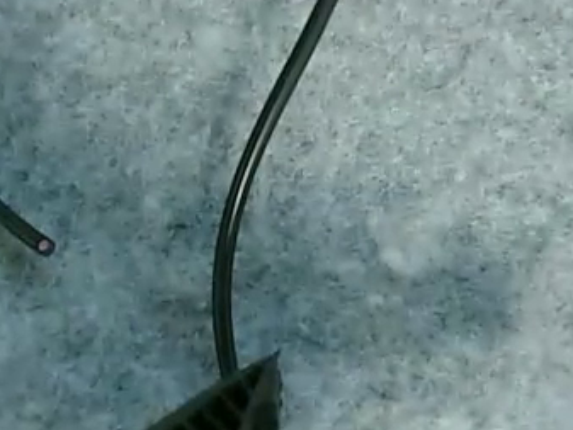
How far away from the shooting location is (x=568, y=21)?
0.187 m

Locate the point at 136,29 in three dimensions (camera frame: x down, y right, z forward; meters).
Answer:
(-0.054, -0.044, 0.232)

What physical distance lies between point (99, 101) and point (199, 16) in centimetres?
3.8

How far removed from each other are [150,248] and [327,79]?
6.5cm

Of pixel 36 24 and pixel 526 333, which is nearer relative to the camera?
pixel 526 333

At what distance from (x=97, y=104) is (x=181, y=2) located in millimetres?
38

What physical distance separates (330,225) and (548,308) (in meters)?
0.057

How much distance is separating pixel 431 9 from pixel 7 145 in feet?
0.423

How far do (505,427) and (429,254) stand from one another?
0.144ft

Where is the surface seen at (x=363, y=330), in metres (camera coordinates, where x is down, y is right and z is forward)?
(0.028, 0.019, 0.184)

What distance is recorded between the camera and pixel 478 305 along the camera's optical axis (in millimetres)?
176

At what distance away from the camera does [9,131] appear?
0.776ft

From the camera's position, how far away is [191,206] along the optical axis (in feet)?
0.678

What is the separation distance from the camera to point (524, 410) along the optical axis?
0.545 ft

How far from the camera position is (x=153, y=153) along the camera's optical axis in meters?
0.217

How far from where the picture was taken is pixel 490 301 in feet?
0.574

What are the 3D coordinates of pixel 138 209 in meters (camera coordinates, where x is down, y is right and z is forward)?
(-0.001, -0.040, 0.213)

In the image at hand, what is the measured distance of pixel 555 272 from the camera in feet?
0.563

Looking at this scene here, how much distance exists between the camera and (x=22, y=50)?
244 mm
